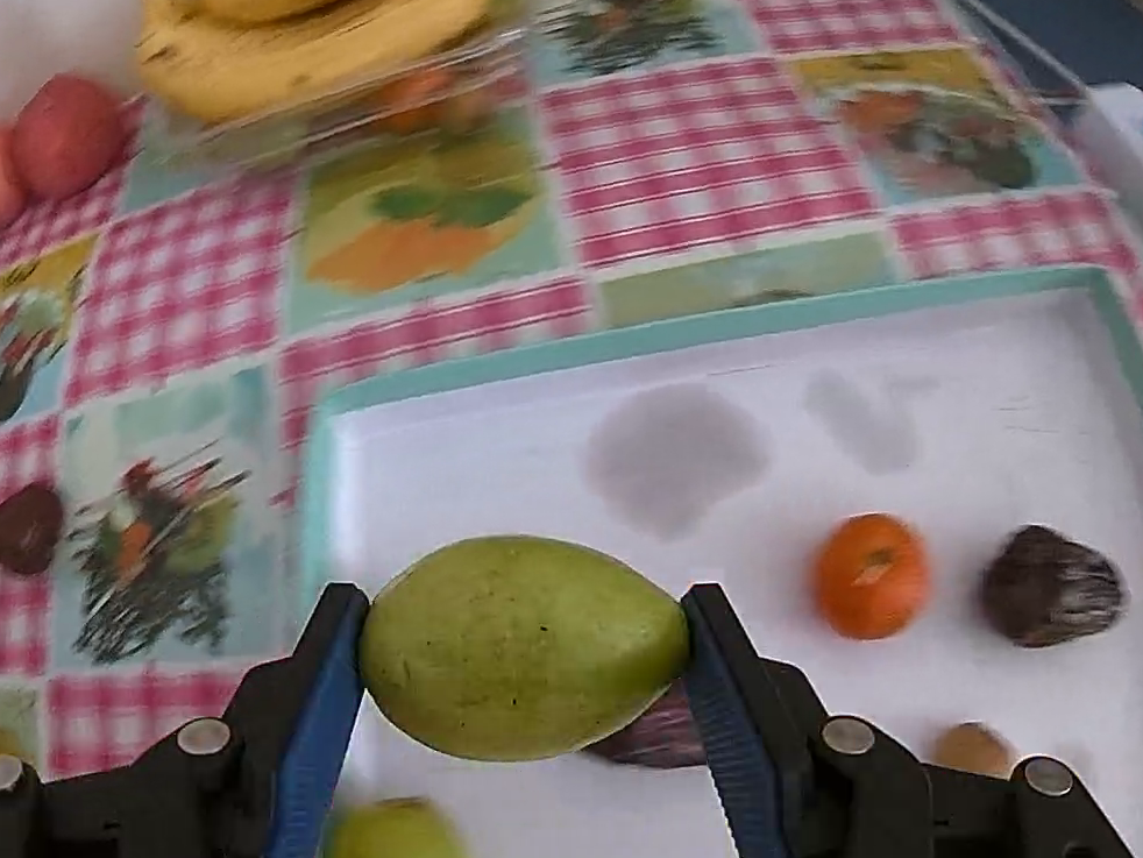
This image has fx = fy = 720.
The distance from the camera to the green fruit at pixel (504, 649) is 4 inches.
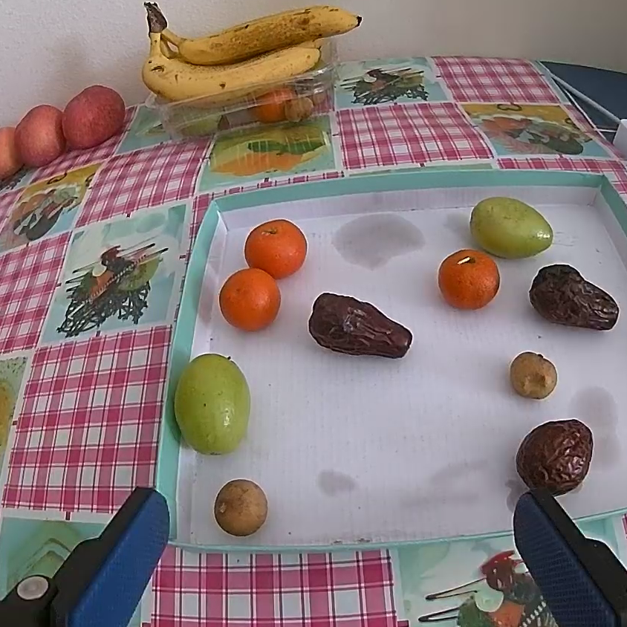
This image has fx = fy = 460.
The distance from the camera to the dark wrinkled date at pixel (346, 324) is 9 inches.
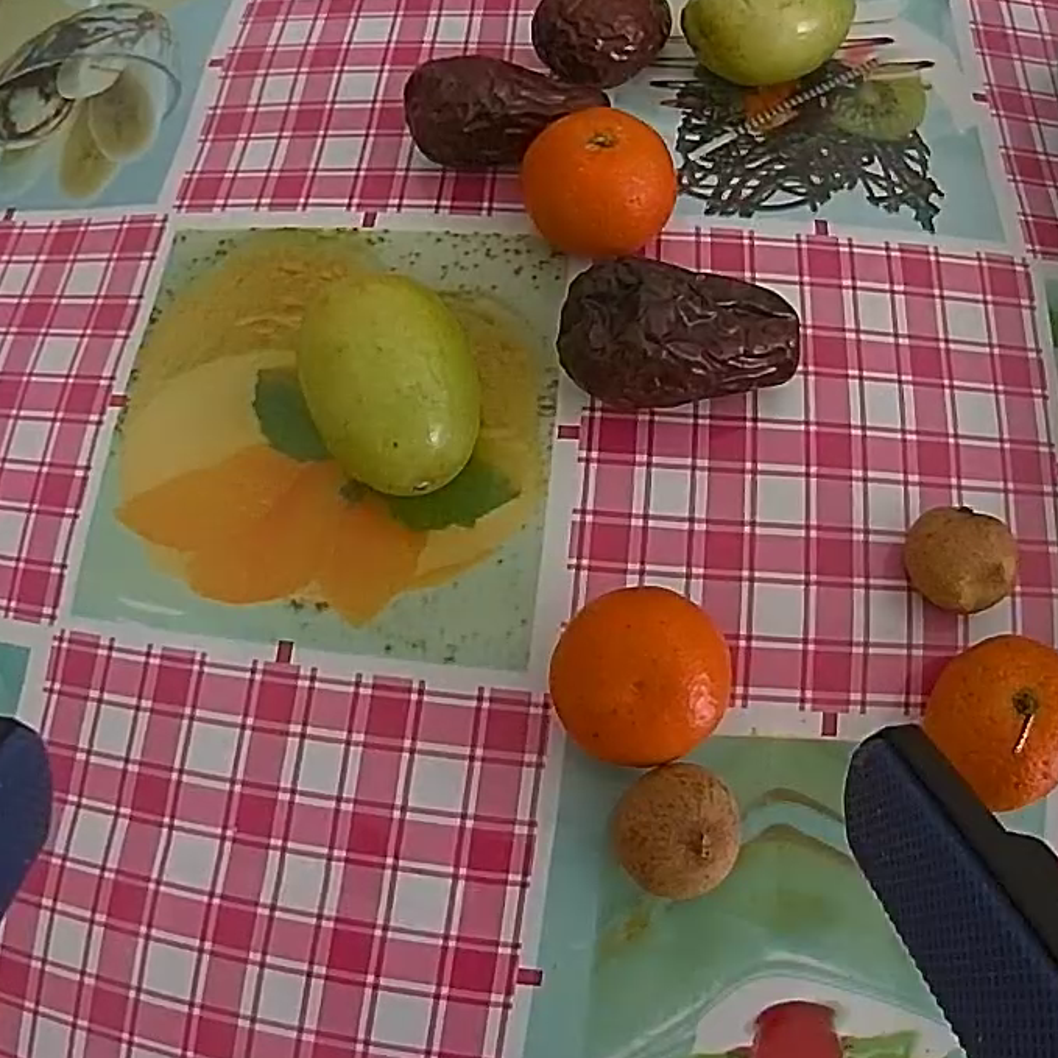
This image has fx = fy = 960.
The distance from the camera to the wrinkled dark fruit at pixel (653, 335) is 7 inches.
